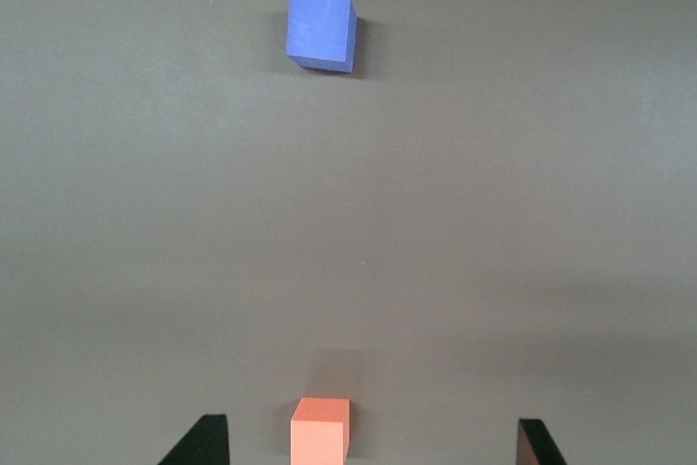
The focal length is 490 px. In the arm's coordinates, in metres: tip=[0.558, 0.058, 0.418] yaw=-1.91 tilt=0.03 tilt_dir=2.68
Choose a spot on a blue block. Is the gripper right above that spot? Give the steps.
Blue block: at (323, 20)
Where the gripper would land: (398, 246)
Gap right in the picture ≈ -0.070 m
Gap up in the picture ≈ 0.234 m
Picture right, in the arm's axes = (cos(yaw), sin(yaw)) = (cos(-1.91), sin(-1.91)) = (-0.333, -0.943)
Picture up, in the arm's axes = (-sin(yaw), cos(yaw)) = (0.943, -0.333)
Move = gap right × picture right + gap up × picture up = -0.070 × (-0.333, -0.943) + 0.234 × (0.943, -0.333) = (0.244, -0.012) m
New position = tip + move = (0.558, 0.058) + (0.244, -0.012) = (0.802, 0.046) m
Distance to move = √(0.244² + (-0.012)²) = 0.244 m
Lined up (within 0.02 m)? 0.244 ≥ 0.02, so no
